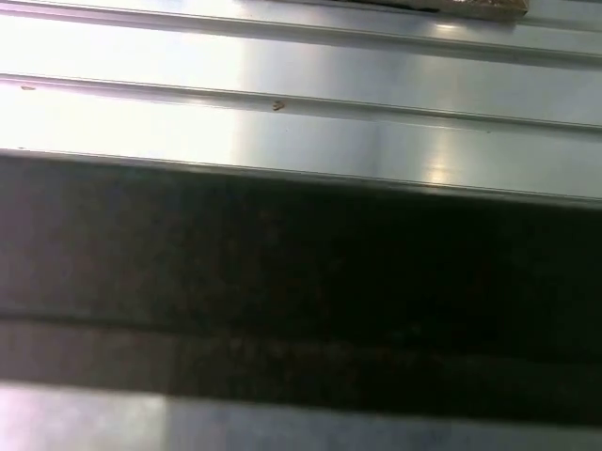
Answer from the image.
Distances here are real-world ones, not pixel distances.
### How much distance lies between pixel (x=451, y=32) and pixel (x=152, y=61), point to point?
6 inches

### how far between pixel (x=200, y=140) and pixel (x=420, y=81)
5 inches

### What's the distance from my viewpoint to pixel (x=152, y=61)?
8 inches

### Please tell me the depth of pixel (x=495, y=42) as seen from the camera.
8 inches

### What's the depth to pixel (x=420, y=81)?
8 inches

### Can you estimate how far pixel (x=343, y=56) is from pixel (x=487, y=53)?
3 inches

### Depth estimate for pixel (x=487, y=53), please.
8 inches

